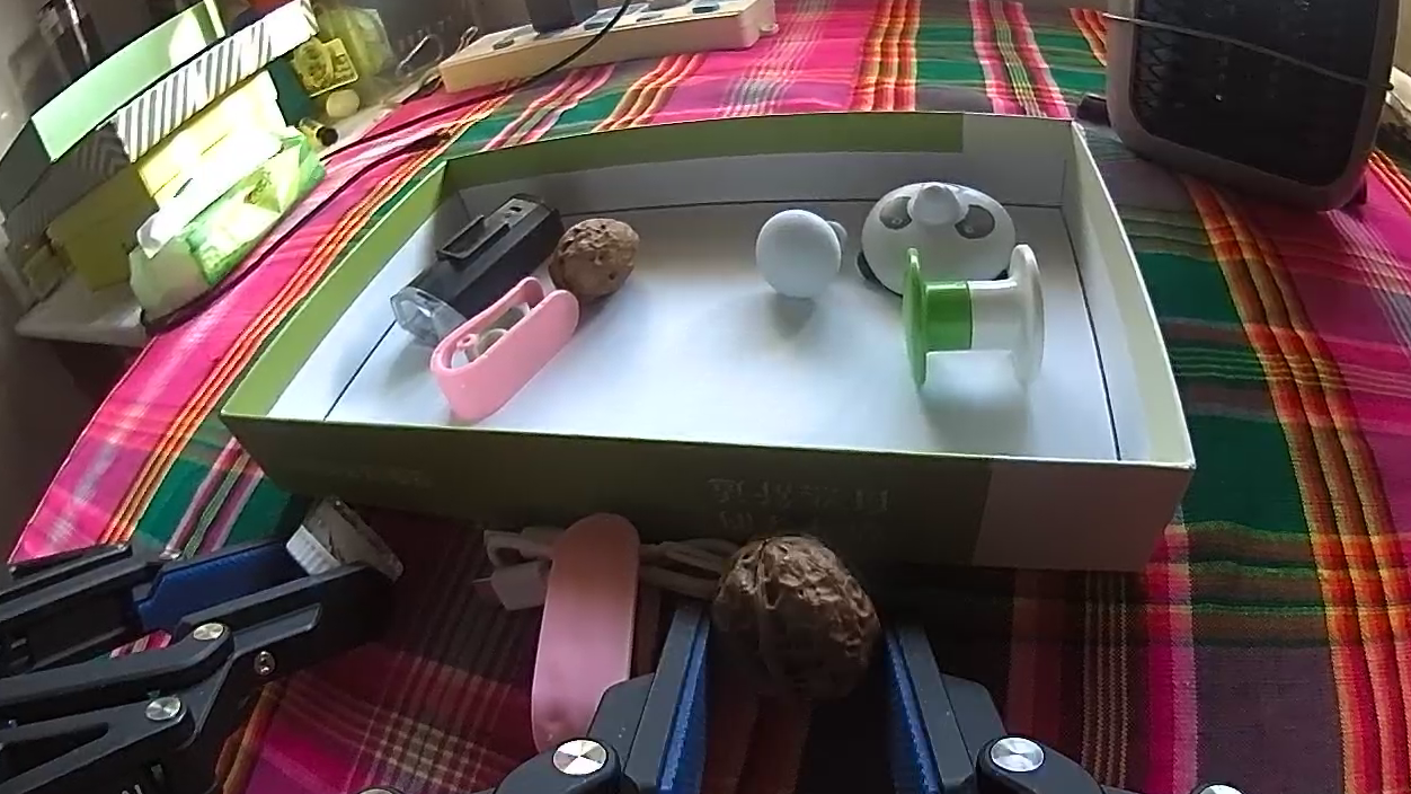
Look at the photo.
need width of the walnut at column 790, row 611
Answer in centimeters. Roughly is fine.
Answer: about 3 cm
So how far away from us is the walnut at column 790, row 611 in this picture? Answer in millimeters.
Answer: about 106 mm
